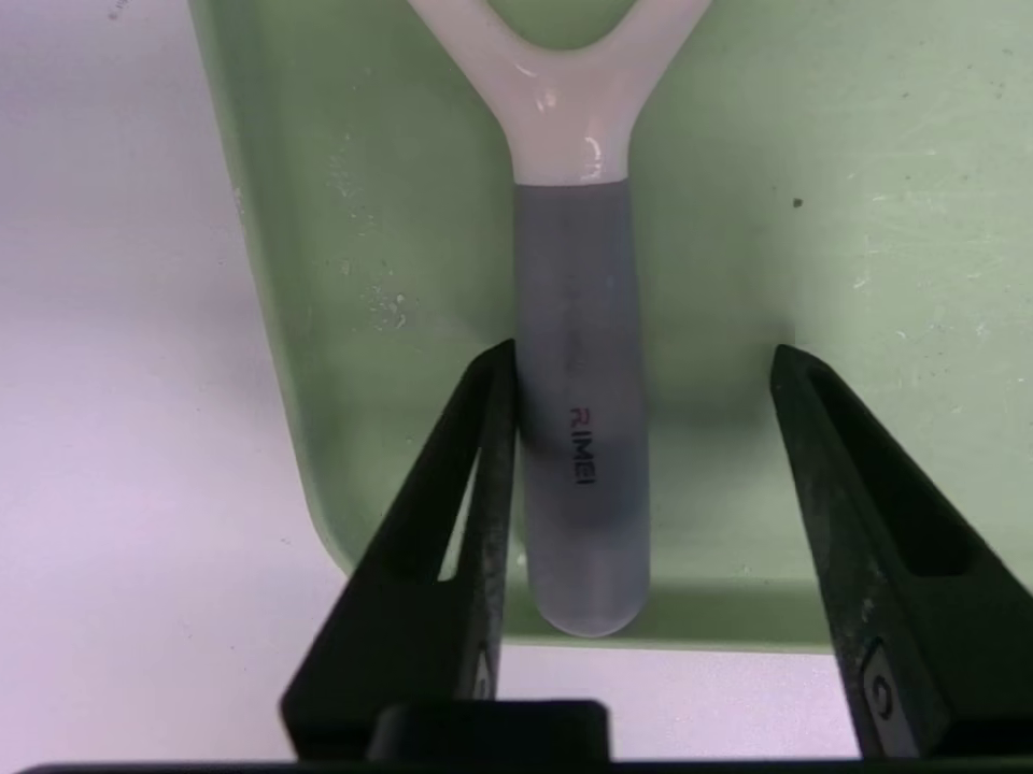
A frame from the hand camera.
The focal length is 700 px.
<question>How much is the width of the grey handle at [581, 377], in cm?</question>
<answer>2.2</answer>
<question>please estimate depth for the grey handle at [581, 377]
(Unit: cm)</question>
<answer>11.9</answer>
